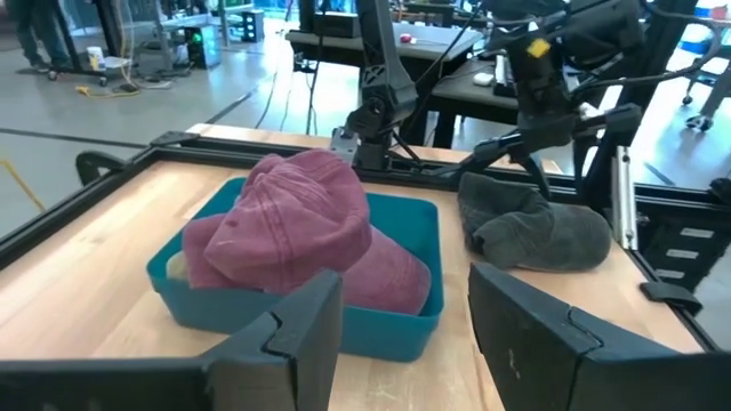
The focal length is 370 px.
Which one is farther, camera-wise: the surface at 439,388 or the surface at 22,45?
The surface at 22,45
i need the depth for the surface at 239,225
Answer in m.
0.290 m
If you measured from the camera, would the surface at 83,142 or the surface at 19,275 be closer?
The surface at 19,275
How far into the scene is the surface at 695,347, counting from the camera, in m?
0.362 m
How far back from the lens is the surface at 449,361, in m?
0.330 m
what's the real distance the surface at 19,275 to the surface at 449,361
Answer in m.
0.438 m
